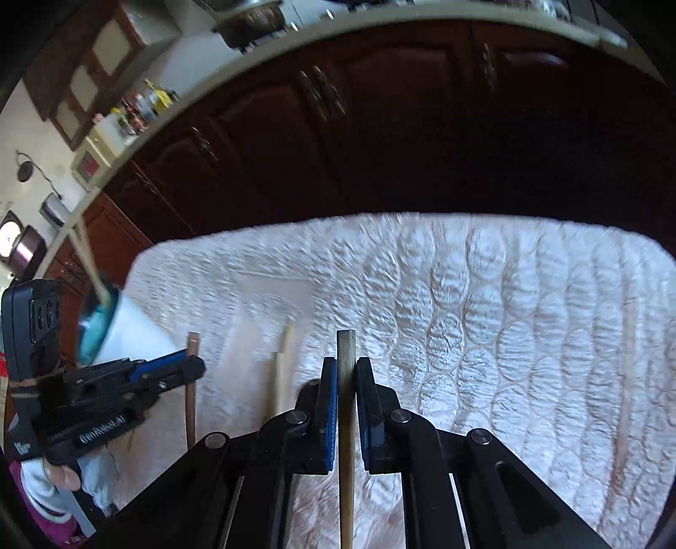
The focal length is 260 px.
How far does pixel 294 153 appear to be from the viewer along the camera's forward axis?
2.348 feet

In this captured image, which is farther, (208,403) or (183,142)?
(183,142)

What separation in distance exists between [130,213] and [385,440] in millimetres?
1546

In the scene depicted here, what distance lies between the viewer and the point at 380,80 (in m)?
0.487

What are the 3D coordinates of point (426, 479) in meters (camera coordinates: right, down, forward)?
(0.021, 0.043, 0.049)

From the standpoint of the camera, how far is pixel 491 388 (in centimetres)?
17.4

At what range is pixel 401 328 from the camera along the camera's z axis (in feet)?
0.726

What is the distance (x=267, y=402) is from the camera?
0.763 ft

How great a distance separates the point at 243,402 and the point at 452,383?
0.656 feet

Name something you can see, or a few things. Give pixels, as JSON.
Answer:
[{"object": "pale wooden stick", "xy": [347, 422]}, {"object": "teal-and-white cup", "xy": [101, 325]}]

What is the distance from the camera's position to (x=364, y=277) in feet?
0.762

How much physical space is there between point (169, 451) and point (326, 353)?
24.1cm

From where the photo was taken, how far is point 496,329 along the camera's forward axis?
7.25 inches

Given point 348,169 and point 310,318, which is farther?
point 348,169

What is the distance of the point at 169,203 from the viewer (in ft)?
3.051

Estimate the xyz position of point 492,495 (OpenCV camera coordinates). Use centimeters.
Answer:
(3.6, 4.7, 4.1)

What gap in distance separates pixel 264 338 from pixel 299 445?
0.701 feet

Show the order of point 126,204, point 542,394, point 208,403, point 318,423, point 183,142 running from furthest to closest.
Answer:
point 126,204 > point 183,142 > point 208,403 > point 542,394 > point 318,423
